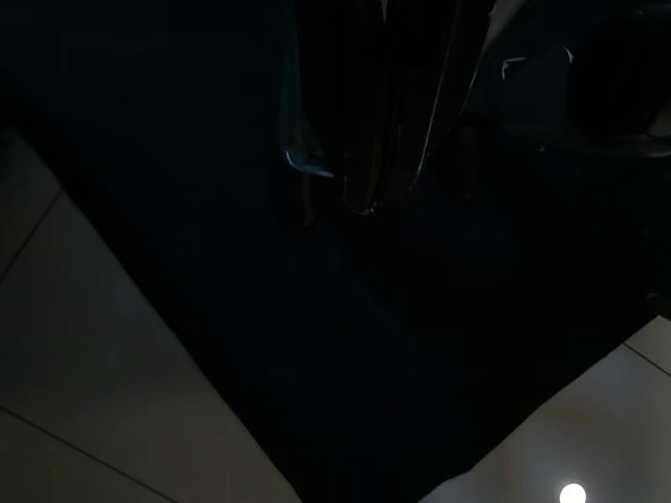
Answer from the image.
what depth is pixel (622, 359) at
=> Its depth is about 706 mm.
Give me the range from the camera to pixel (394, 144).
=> Close to 78 mm.
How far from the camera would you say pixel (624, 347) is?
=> The depth is 704 mm.
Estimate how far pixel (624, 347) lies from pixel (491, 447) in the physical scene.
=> That's roughly 286 mm.
